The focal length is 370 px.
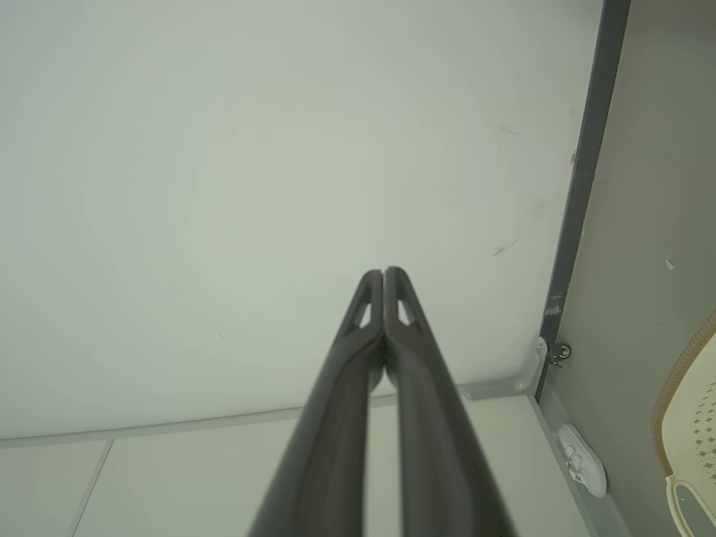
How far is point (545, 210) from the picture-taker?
2.375ft

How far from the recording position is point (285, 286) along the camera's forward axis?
30.33 inches

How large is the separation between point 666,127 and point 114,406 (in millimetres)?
1267

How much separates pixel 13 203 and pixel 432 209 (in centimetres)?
73.4

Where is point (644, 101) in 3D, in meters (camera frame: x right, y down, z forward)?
(0.436, -0.255, 0.537)

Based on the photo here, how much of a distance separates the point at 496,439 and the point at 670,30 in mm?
852

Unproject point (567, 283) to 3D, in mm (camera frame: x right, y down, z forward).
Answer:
(481, 33, 830)

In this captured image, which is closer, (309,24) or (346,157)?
(309,24)

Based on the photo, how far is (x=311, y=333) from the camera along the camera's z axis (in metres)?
0.849

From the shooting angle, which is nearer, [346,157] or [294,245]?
[346,157]

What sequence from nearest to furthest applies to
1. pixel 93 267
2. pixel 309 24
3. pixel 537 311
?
pixel 309 24 → pixel 93 267 → pixel 537 311

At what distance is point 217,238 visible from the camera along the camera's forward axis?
0.693 meters

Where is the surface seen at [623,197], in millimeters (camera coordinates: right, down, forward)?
(458, -123, 617)

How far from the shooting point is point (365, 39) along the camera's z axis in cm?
53.1

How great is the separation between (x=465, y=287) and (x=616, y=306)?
28.7cm

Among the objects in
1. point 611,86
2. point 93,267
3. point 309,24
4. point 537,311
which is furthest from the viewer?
point 537,311

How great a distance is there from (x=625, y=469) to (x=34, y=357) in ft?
4.203

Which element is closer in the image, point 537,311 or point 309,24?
point 309,24

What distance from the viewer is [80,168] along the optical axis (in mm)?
595

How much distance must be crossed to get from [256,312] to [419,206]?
1.351 feet

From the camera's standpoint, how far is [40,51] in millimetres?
497

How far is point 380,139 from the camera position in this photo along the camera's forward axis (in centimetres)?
61.7

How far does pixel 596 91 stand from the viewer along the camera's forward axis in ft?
1.961
